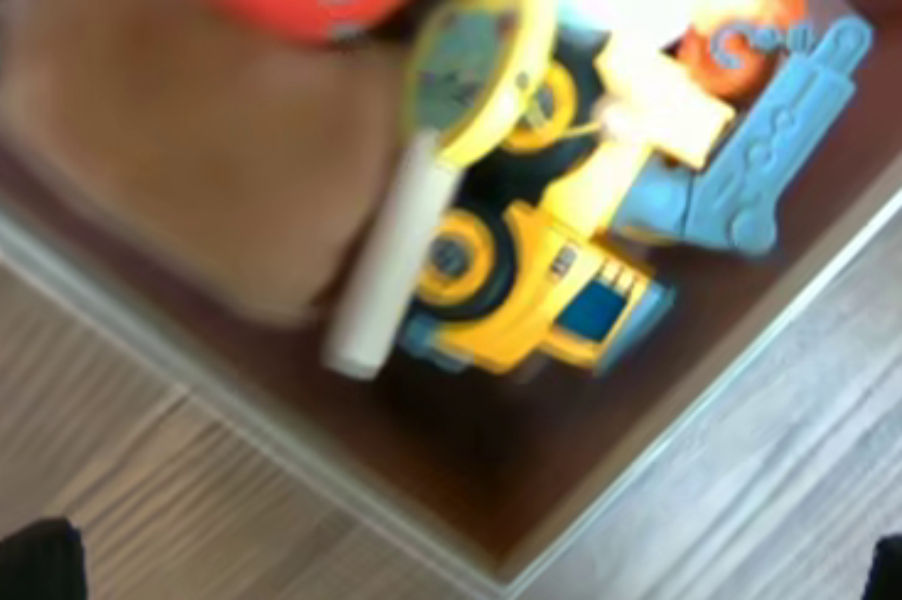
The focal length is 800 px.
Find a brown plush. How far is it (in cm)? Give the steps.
Position in the image: (210, 131)
Opposite edges: (10, 0), (370, 212)
Apparent span = √((370 - 10)² + (212 - 0)²) = 418 px
True span ≈ 9.1 cm
Depth = focal length × true span / apparent span = 800 × 9.1 / 418 = 17.4 cm
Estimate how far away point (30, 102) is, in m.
0.171
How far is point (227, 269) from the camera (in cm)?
18.5
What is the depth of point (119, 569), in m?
0.292
